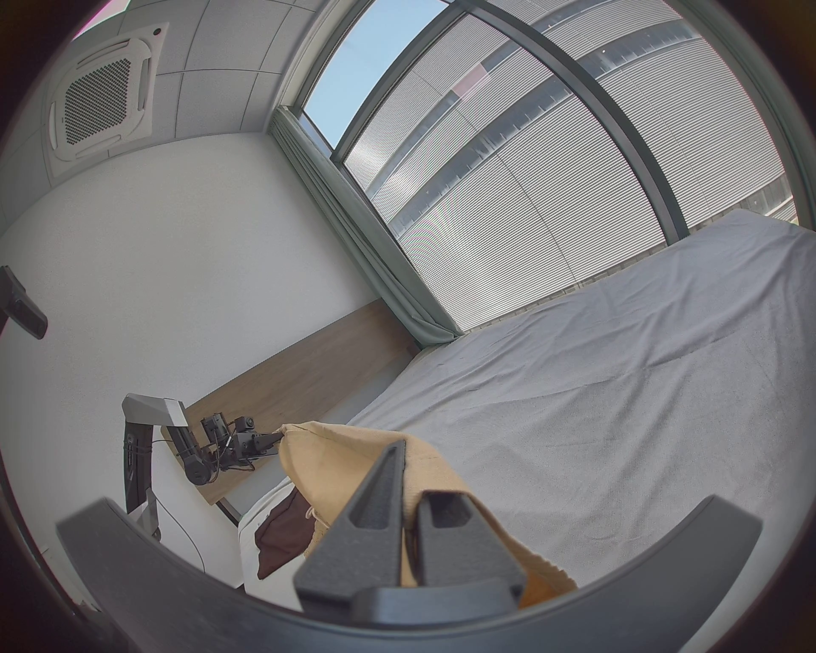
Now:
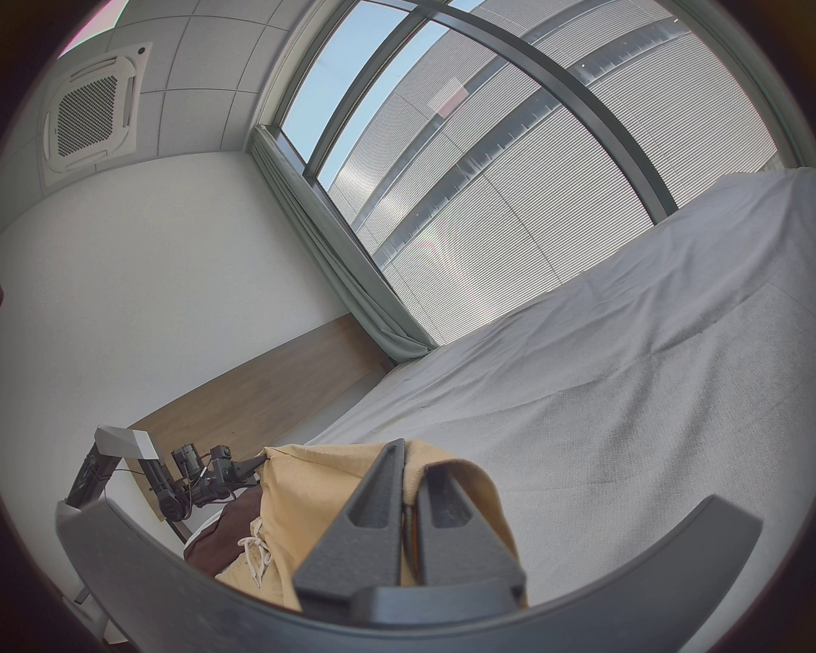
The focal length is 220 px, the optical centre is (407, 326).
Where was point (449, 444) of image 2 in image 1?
[505, 419]
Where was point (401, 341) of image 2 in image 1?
[429, 327]
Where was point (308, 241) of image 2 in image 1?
[338, 227]
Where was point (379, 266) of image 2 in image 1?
[405, 251]
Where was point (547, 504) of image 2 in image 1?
[582, 452]
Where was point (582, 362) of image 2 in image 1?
[599, 366]
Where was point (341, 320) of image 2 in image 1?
[373, 305]
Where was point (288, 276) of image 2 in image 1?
[320, 262]
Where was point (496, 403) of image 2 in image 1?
[537, 390]
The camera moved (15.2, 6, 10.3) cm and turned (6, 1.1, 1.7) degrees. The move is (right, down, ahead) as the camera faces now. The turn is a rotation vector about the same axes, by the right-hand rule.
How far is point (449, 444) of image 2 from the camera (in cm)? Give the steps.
Match in image 1: (505, 419)
Lens distortion: too large to triangulate
Depth by eye ≈ 32.7 cm
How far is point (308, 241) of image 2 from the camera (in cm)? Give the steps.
Match in image 1: (338, 227)
Lens distortion: too large to triangulate
Depth by eye ≈ 138.5 cm
